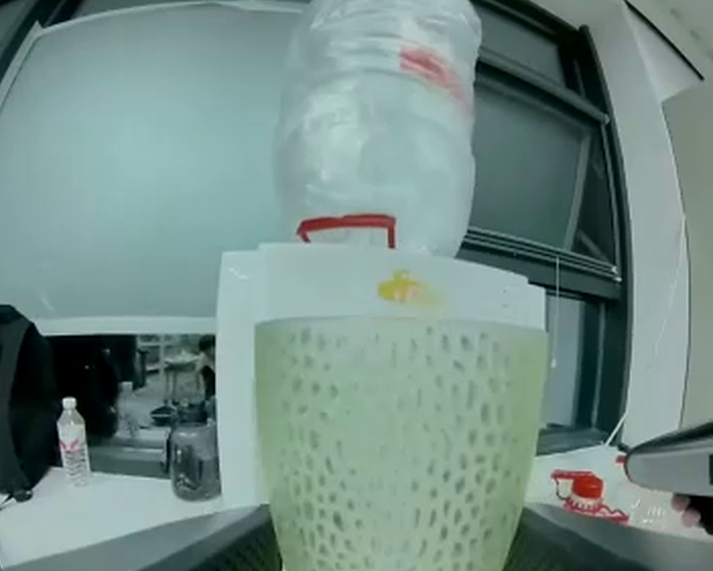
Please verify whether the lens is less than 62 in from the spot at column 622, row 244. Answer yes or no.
Yes
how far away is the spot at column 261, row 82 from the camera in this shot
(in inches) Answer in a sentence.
The distance from the camera to the spot at column 261, row 82 is 36.6 in.
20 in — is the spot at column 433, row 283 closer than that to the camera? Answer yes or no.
Yes
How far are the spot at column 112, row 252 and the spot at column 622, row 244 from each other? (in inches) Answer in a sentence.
The vector from the spot at column 112, row 252 to the spot at column 622, row 244 has a length of 71.6 in.
